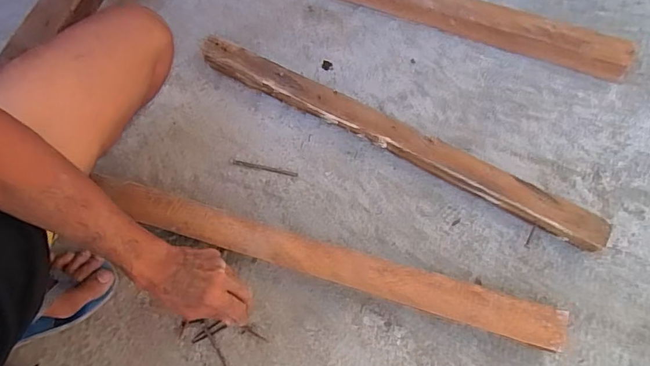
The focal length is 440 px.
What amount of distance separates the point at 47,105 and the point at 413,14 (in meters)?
0.55

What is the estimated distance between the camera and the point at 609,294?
57.7 centimetres

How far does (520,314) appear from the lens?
0.53 metres

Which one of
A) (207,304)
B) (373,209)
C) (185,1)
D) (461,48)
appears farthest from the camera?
(185,1)

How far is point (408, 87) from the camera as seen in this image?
0.70m

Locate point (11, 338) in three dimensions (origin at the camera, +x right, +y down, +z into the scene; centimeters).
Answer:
(-30.2, 14.9, 42.7)

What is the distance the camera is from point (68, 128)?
19.87 inches

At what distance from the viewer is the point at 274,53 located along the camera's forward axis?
29.12 inches

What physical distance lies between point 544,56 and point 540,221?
27.9 cm

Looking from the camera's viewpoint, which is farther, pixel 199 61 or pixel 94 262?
pixel 199 61

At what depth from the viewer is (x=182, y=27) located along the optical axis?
2.532 ft

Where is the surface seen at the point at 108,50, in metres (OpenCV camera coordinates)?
(-0.241, -0.148, 0.496)

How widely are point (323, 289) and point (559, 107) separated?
0.45m

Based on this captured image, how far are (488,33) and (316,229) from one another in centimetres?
41.2

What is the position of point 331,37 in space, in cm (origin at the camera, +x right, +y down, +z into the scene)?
(1.1, -24.6, 75.3)

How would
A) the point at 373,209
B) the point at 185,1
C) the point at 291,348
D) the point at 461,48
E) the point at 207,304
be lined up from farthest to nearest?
the point at 185,1
the point at 461,48
the point at 373,209
the point at 291,348
the point at 207,304

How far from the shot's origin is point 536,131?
2.178ft

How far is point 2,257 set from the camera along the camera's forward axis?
0.42 m

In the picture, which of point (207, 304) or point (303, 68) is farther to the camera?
point (303, 68)

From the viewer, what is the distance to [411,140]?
615 millimetres

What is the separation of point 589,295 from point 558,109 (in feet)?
0.91

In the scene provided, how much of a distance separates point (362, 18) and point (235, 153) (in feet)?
1.07
